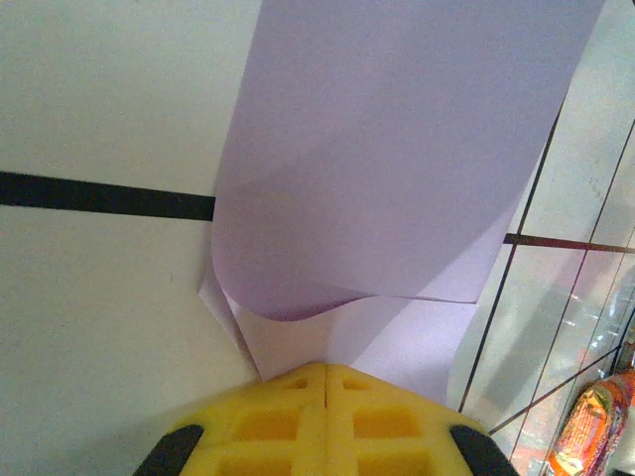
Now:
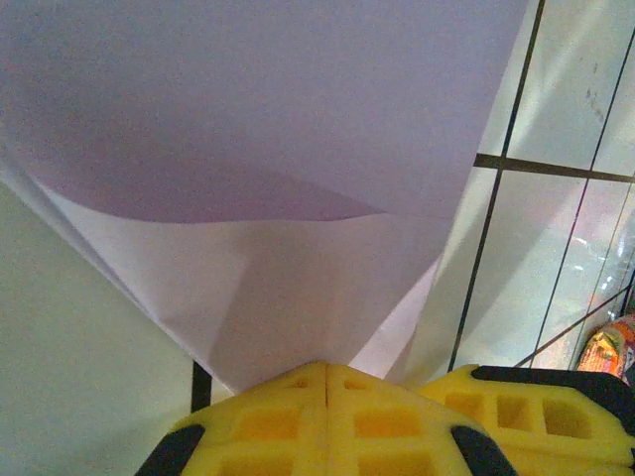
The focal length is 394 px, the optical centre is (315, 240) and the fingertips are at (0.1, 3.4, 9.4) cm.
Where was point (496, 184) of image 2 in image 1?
[511, 256]
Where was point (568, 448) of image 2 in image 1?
out of view
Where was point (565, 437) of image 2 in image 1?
out of view
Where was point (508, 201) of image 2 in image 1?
[520, 269]
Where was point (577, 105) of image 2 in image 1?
[581, 190]
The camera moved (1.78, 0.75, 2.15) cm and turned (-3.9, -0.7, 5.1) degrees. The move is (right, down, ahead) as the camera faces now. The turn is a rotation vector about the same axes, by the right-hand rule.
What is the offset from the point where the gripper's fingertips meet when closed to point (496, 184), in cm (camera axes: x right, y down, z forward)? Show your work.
Match in image 1: (511, 256)
Lens distortion: small
With the camera's turn undone = (511, 256) rotated by (3.9, 0.7, -5.1) degrees = (517, 211)
Shift in y = 211 - 184 = 27 px
Pixels from centre = 211 - 240 = -29 px
Depth = (focal length · move down - pixels from centre · move ahead) / shift = (394 · 0.75 - (-29) · 2.15) / 27 = (295.5 - (-62.35)) / 27 = 357.85 / 27 = 13.3 cm
Right of the camera = (x - centre x) · depth / focal length = (496 - 315) · 13.3 / 394 = 6.1 cm
Down from the camera = (y - centre y) · depth / focal length = (184 - 240) · 13.3 / 394 = -1.9 cm
Offset = (right, down, depth) - fingertips = (6.1, -1.9, 13.3) - (0.1, 3.4, 9.4) = (6.0, -5.3, 3.9) cm
Between the fingers? no
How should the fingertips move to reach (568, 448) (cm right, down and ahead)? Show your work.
Match in image 1: out of view, so can't triangulate
Depth by eye ≈ 9.1 cm
Right of the camera ≈ 5.9 cm
Down from the camera ≈ 4.9 cm
Offset = (right, down, depth) - fingertips = (5.9, 4.9, 9.1) - (0.1, 3.4, 9.4) = (5.8, 1.5, -0.3) cm
Between the fingers? no
